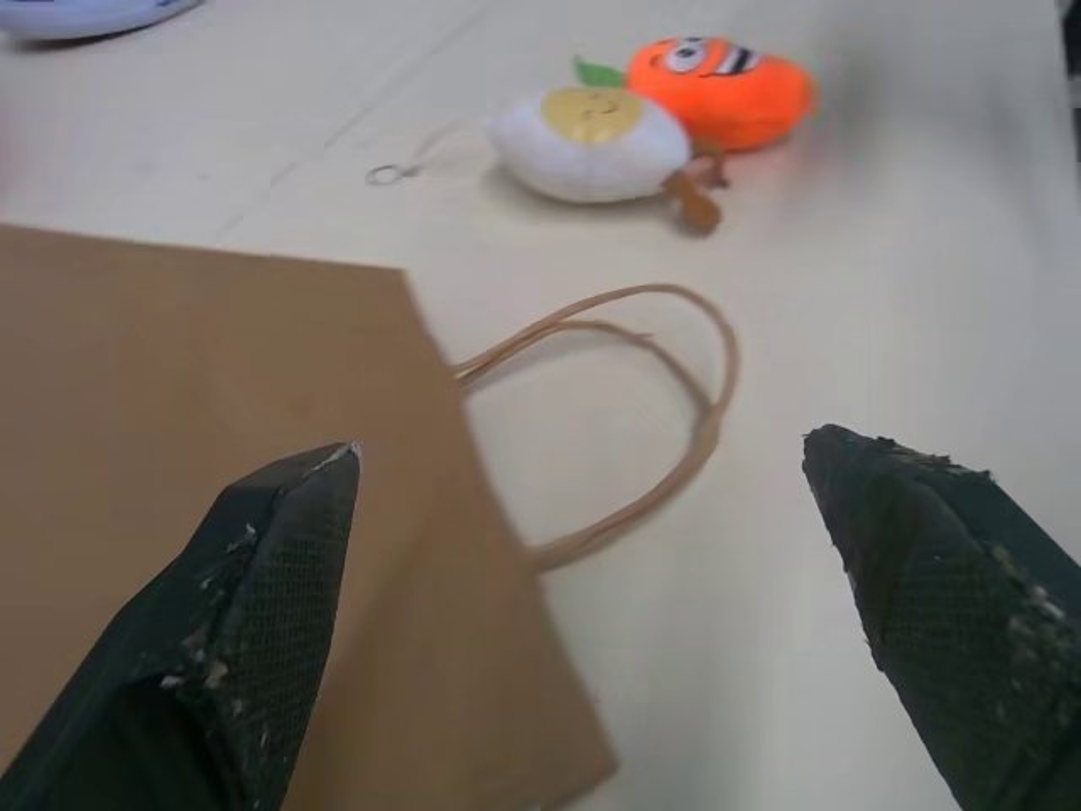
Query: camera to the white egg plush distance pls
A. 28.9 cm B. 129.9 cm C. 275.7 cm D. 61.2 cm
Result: A. 28.9 cm
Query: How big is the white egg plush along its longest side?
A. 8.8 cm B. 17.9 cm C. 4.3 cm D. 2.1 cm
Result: A. 8.8 cm
